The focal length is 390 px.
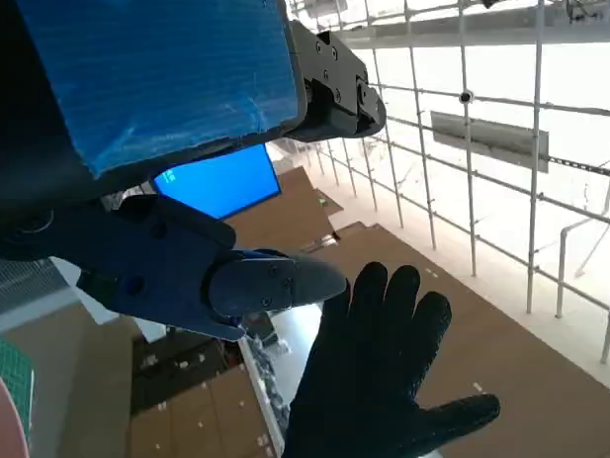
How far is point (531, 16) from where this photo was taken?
6.587 ft

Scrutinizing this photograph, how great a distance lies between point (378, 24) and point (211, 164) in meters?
2.886

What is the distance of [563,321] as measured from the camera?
2.430m

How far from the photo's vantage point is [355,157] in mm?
4795

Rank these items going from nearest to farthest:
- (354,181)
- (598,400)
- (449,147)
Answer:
1. (598,400)
2. (449,147)
3. (354,181)

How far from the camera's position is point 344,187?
5.044 meters

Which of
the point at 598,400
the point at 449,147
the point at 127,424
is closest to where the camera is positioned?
the point at 598,400

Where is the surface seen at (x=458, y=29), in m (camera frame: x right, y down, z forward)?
(0.990, -1.291, 2.490)

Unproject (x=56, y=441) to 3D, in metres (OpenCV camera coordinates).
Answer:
(-1.084, 0.928, 1.673)

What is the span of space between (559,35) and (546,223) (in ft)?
4.137

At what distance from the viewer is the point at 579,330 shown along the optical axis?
2342 millimetres

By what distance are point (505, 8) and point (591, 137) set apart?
870mm

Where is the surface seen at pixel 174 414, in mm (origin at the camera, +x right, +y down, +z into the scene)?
(-781, 1112, 2297)

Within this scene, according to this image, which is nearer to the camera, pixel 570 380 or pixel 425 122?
pixel 570 380

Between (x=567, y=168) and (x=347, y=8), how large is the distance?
2.621m

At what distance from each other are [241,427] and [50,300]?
137.5 centimetres

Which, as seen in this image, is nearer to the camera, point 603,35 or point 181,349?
point 603,35

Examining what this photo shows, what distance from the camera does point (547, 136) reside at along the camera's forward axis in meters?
2.353

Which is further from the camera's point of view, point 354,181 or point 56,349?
point 354,181

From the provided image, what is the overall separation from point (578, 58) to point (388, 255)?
1.659m

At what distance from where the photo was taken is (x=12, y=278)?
3.762ft

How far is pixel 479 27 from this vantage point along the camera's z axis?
2.331 meters

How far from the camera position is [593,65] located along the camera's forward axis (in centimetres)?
200.0
